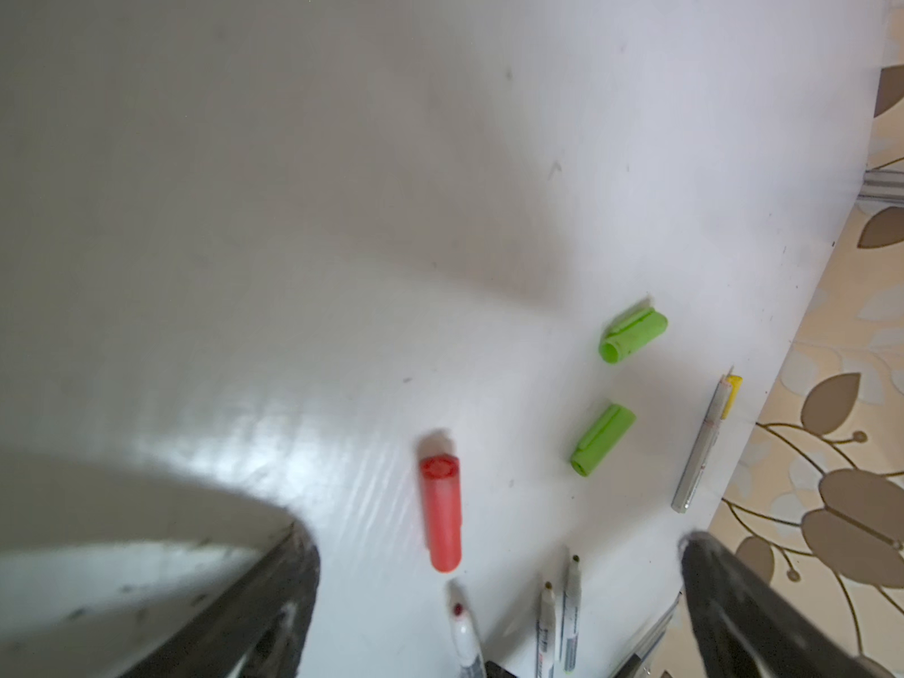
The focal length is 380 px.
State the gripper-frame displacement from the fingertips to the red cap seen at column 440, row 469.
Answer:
left: 0.018 m, up: 0.005 m, forward: 0.021 m
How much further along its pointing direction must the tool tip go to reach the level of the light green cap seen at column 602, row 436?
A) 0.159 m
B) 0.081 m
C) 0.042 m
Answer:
B
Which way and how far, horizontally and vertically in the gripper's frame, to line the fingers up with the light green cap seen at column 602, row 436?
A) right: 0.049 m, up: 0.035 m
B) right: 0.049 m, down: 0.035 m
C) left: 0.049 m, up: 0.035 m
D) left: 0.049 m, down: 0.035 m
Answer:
B
